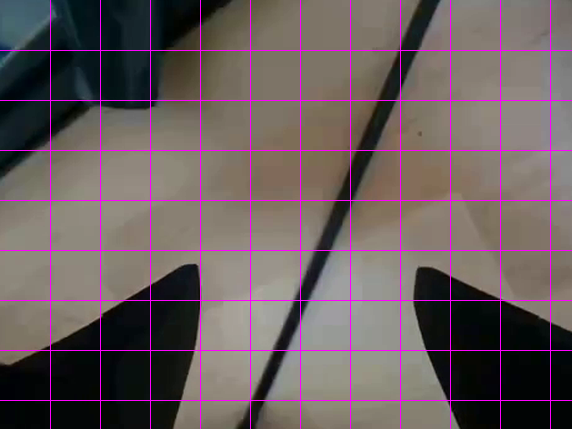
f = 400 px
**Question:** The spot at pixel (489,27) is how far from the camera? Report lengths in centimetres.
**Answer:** 11.2 centimetres, roughly.

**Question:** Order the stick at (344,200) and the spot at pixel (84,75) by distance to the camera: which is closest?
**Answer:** The spot at pixel (84,75), it seems.

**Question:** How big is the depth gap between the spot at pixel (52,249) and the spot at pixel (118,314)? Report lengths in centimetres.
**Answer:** Depth difference is 8.8 centimetres.

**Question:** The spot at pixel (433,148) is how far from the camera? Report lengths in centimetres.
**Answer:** The spot at pixel (433,148) sits about 12.4 centimetres away.

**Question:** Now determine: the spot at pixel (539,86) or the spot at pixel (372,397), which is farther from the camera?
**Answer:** The spot at pixel (372,397) is further away.

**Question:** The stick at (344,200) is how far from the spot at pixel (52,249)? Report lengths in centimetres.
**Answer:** ~12.1 centimetres

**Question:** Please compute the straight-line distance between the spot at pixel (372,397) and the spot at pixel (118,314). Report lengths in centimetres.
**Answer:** It's about 11.1 centimetres.

